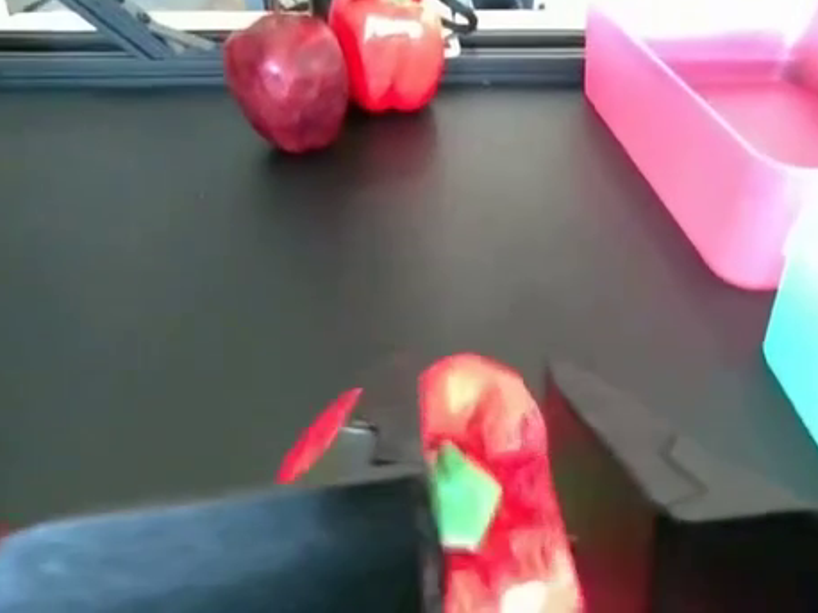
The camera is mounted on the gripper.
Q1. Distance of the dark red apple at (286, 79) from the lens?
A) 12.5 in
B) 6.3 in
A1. A

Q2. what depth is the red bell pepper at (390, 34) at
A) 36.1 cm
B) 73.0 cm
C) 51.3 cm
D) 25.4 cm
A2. A

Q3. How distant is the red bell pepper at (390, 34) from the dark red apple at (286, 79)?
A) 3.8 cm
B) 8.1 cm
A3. B

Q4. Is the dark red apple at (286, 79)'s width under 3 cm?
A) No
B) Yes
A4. A

